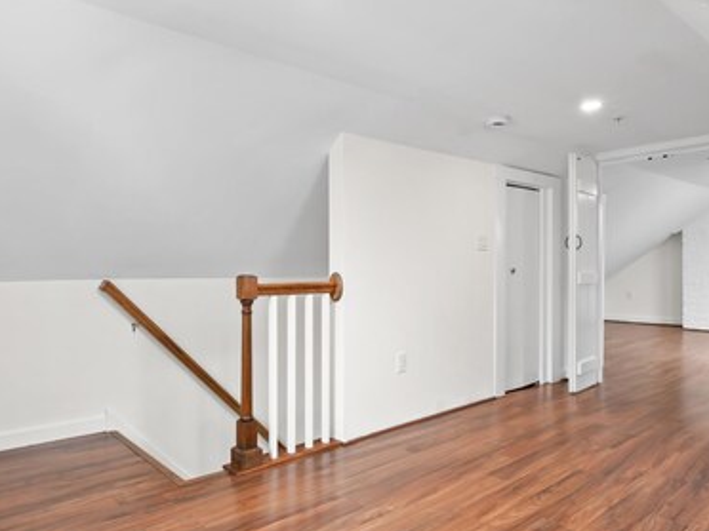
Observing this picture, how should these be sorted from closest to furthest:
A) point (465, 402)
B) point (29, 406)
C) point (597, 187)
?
point (29, 406), point (465, 402), point (597, 187)

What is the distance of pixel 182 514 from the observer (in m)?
2.13

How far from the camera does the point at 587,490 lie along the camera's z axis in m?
2.49

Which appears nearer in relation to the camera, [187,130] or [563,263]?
[187,130]

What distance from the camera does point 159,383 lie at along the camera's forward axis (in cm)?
354

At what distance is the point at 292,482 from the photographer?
98.5 inches

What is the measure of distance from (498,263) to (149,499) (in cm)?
292

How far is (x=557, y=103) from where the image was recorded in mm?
3222

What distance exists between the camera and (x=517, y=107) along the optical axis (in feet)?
10.7

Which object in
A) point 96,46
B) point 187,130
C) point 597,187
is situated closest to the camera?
point 96,46

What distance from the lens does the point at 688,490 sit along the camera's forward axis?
252cm

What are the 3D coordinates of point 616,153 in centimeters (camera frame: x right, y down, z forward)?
(213, -92, 450)

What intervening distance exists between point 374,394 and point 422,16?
210 cm

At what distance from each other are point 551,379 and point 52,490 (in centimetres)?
388

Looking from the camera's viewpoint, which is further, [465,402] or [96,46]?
[465,402]

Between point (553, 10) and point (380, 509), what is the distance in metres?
2.10

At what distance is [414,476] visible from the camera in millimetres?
2603

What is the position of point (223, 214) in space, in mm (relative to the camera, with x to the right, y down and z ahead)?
(-775, -302, 3116)

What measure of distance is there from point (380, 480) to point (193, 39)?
2.15 metres

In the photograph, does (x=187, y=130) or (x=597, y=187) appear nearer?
(x=187, y=130)

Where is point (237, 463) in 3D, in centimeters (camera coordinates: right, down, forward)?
(-58, 97, 260)

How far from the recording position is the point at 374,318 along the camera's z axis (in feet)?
10.6

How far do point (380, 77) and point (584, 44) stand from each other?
918 mm
